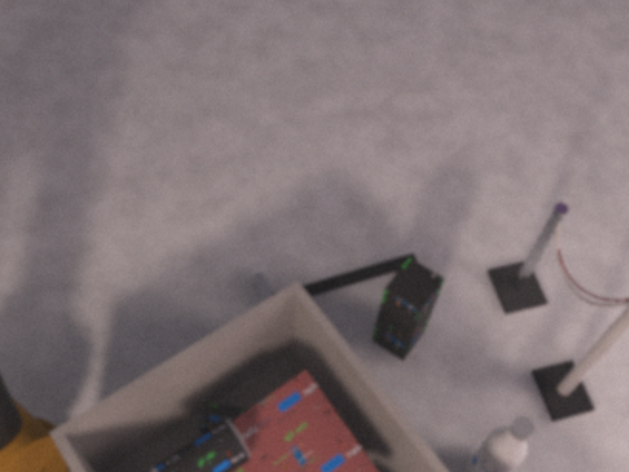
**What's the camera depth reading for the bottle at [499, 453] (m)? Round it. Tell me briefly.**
Maybe 1.1m.

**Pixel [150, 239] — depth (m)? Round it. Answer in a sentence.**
It's roughly 1.4m from the lens.

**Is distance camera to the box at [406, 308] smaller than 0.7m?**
No

